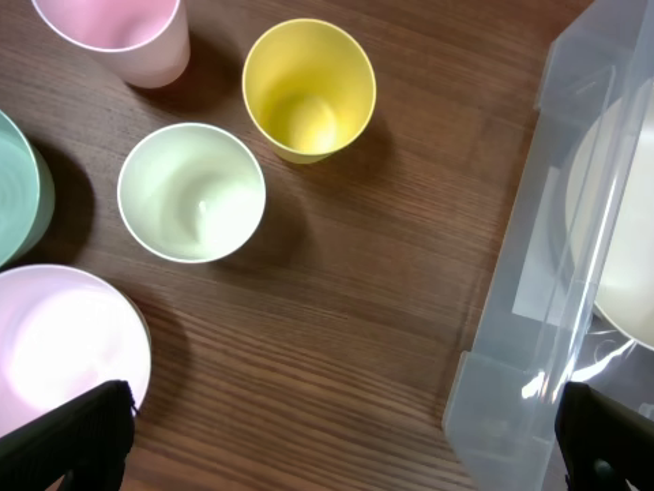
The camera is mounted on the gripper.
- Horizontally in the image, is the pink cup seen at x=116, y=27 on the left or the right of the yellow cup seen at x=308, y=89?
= left
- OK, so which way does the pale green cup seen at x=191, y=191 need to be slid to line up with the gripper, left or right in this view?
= right
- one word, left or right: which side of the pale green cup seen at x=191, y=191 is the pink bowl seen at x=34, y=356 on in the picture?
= left
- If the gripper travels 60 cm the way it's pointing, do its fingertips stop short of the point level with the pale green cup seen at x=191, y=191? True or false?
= false
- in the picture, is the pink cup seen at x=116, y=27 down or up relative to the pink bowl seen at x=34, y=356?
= up
